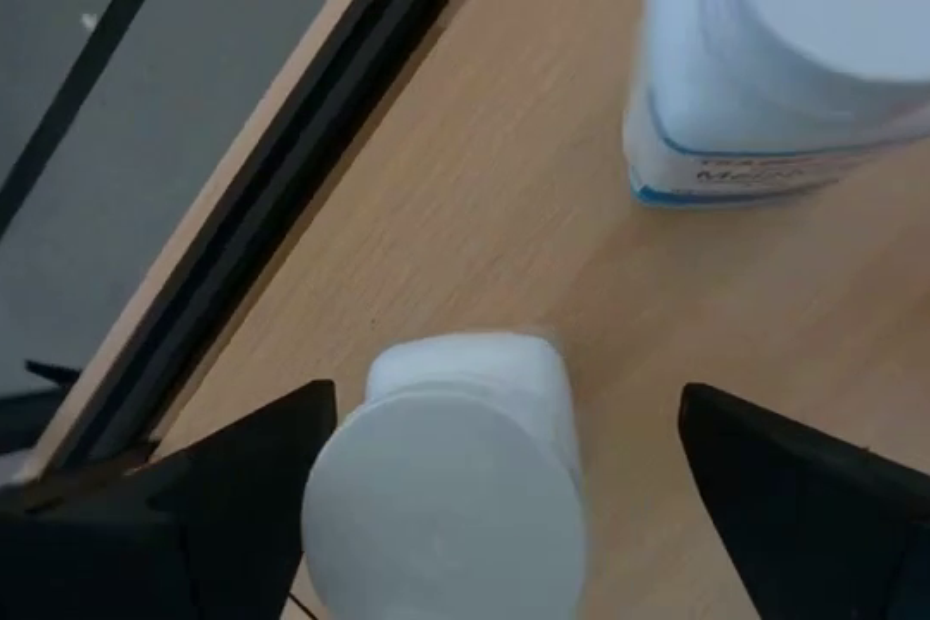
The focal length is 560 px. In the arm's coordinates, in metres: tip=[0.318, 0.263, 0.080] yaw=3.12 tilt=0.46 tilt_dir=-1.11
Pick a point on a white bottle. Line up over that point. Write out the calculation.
White bottle: at (457, 465)
Going straight down, the gripper lands at: (520, 412)
Offset right in the image ≈ -0.002 m
Offset up in the image ≈ -0.002 m
Image right, in the arm's axes = (cos(yaw), sin(yaw)) = (cos(3.12), sin(3.12)) = (-1.000, 0.022)
Image up, in the arm's axes = (-sin(yaw), cos(yaw)) = (-0.022, -1.000)
Move = offset right × image right + offset up × image up = -0.002 × (-1.000, 0.022) + (-0.002) × (-0.022, -1.000) = (0.002, 0.002) m
New position = tip + move = (0.318, 0.263) + (0.002, 0.002) = (0.320, 0.265) m
Distance to move = √(0.002² + 0.002²) = 0.003 m
Already lined up (within 0.02 m)? 0.003 < 0.02, so yes
